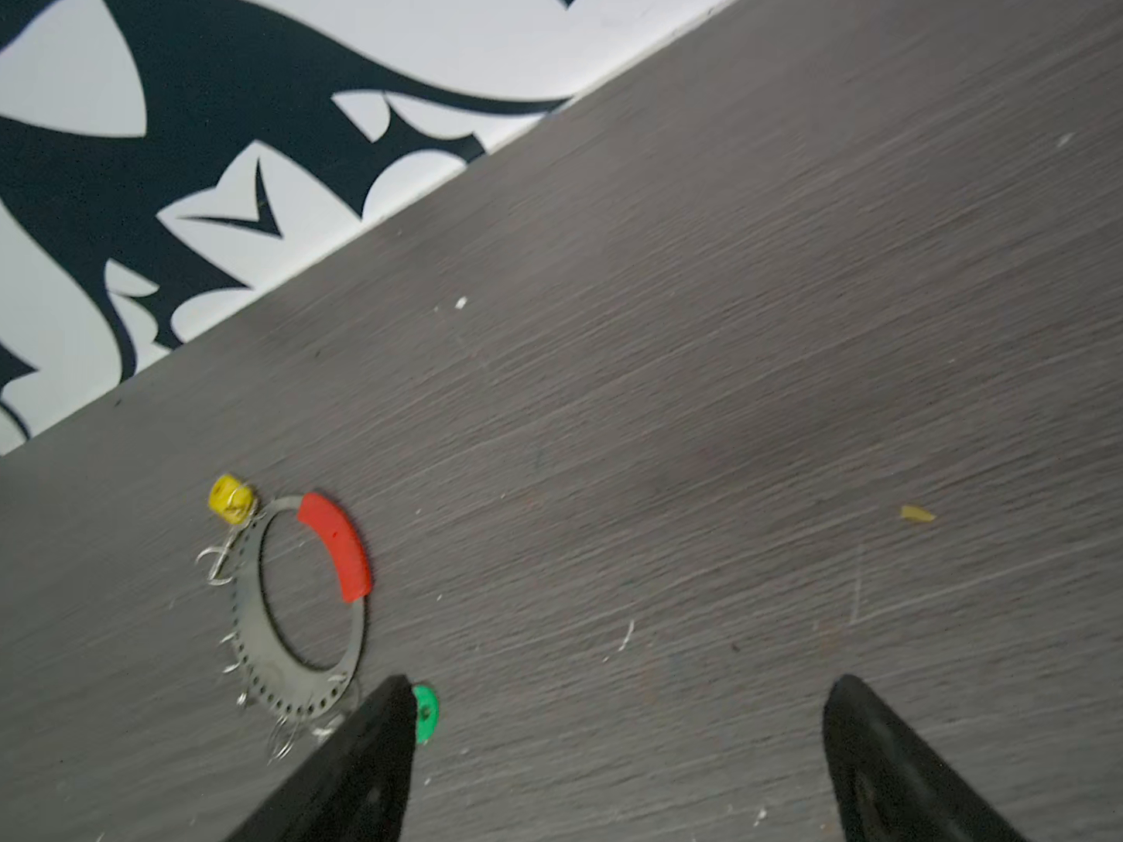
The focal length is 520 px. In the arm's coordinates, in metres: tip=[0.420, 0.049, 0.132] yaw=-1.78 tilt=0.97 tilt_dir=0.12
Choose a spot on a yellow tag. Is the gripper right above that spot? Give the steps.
Yellow tag: at (231, 497)
Where the gripper would land: (754, 678)
Gap right in the picture ≈ -0.326 m
Gap up in the picture ≈ 0.099 m
Picture right, in the arm's axes = (cos(yaw), sin(yaw)) = (cos(-1.78), sin(-1.78)) = (-0.208, -0.978)
Picture up, in the arm's axes = (-sin(yaw), cos(yaw)) = (0.978, -0.208)
Move = gap right × picture right + gap up × picture up = -0.326 × (-0.208, -0.978) + 0.099 × (0.978, -0.208) = (0.165, 0.298) m
New position = tip + move = (0.420, 0.049) + (0.165, 0.298) = (0.585, 0.347) m
Length of the move = √(0.165² + 0.298²) = 0.341 m
Lined up (within 0.02 m)? 0.341 ≥ 0.02, so no
